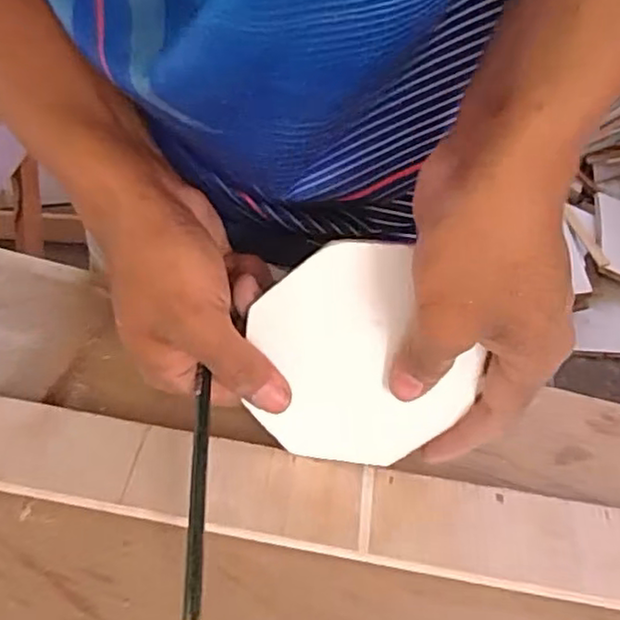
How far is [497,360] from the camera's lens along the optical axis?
0.961 feet

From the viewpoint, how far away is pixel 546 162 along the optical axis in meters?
0.231

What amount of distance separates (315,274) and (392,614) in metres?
0.154

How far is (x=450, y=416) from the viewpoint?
32.3cm

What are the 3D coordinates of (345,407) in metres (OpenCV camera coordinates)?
(0.018, 0.047, 0.335)

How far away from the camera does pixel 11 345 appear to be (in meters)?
0.404

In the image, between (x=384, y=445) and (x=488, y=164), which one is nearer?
(x=488, y=164)

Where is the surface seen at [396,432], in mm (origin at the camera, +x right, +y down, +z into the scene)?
(43, 59, 333)

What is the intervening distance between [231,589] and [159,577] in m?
0.034

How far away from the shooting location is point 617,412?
389 millimetres

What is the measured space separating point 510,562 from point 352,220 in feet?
0.612

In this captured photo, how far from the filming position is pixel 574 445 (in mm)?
375

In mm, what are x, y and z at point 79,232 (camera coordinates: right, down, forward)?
(-456, -160, 1295)

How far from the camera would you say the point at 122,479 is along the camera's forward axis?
33.3 cm

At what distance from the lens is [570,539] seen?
32.3cm

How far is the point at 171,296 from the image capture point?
295mm

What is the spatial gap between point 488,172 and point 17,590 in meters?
0.275

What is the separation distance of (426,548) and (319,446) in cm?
6.9

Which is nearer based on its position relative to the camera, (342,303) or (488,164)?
(488,164)

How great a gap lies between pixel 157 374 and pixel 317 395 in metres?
0.079
